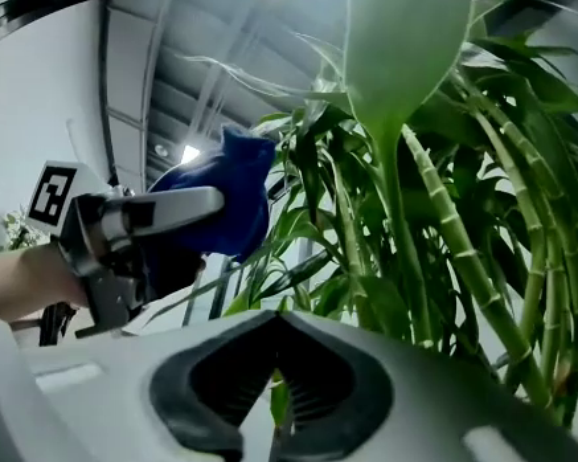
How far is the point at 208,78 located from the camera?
1662 mm

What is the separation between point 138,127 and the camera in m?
1.966

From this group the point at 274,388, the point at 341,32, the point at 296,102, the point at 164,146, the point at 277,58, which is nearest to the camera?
the point at 274,388

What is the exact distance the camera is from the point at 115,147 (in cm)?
226.8

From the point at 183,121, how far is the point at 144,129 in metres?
0.528

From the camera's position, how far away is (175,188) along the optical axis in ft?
0.503

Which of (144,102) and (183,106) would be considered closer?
(144,102)

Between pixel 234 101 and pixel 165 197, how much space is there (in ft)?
8.037

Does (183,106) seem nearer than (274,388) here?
No

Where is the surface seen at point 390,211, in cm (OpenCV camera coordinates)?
(9.2, -1.7, 17.0)

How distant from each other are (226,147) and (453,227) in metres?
0.181

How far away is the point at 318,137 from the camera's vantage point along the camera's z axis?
0.839 ft

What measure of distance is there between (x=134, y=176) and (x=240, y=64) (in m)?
2.735

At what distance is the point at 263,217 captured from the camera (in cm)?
17.9

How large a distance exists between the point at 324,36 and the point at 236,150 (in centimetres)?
209.4

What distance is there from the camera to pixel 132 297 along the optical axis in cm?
14.8

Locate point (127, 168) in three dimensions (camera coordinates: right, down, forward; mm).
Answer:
(-2767, -1022, 2719)

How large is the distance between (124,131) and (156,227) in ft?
10.204

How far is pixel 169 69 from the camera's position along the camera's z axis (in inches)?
64.10

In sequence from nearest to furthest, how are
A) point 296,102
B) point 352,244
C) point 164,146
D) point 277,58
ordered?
point 352,244 → point 277,58 → point 296,102 → point 164,146

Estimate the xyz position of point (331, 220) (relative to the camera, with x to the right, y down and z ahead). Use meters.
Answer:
(0.054, -0.013, 0.249)

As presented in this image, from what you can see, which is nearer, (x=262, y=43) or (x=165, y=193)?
(x=165, y=193)

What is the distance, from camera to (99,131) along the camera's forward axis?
217.8 centimetres
